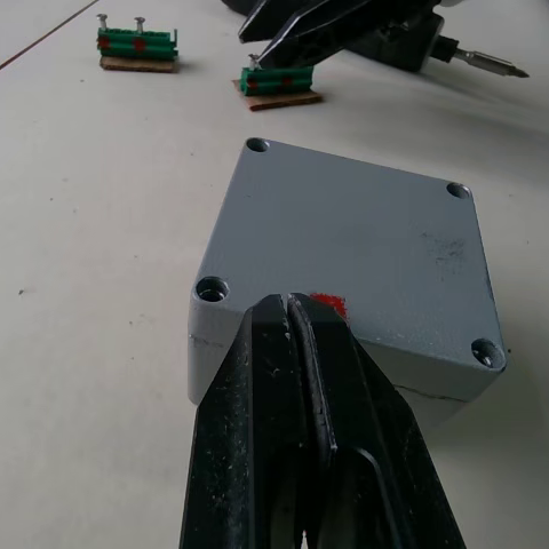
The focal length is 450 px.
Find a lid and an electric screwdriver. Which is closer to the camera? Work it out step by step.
Lid: at (358, 235), depth ≈ 12.4 cm
Electric screwdriver: at (414, 48), depth ≈ 30.6 cm
Depths: 12.4 < 30.6
Answer: lid
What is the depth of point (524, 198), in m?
0.239
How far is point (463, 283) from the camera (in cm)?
11.6
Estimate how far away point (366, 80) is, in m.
0.301
